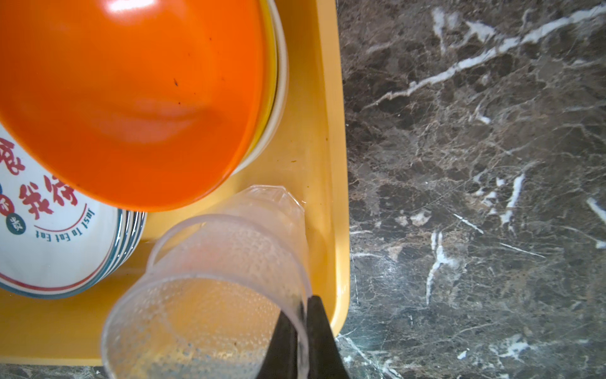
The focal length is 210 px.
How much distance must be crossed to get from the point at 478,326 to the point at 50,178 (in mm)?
390

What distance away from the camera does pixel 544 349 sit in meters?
0.201

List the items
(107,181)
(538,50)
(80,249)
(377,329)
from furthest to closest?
1. (377,329)
2. (80,249)
3. (538,50)
4. (107,181)

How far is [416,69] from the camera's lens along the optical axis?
153 millimetres

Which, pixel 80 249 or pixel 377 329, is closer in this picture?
pixel 80 249

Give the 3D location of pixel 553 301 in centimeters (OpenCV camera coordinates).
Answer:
(22.3, 9.4, 18.8)

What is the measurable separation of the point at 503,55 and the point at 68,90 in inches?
9.89

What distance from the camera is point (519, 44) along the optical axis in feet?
0.473

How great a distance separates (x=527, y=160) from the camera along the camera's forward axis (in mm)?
162

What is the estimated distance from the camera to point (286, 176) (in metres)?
0.178

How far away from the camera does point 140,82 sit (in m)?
0.107

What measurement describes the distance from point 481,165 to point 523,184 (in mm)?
37

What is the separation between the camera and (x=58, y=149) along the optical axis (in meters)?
0.090

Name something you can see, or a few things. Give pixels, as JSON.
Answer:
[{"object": "translucent clear cup", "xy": [203, 295]}, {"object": "yellow plastic bin", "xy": [327, 131]}]

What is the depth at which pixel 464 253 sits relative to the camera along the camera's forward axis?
0.185 m

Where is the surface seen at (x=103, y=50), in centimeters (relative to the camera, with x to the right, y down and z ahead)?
(-9.0, -5.8, 9.6)

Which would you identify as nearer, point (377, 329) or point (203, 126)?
point (203, 126)

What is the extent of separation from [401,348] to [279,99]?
9.84 inches
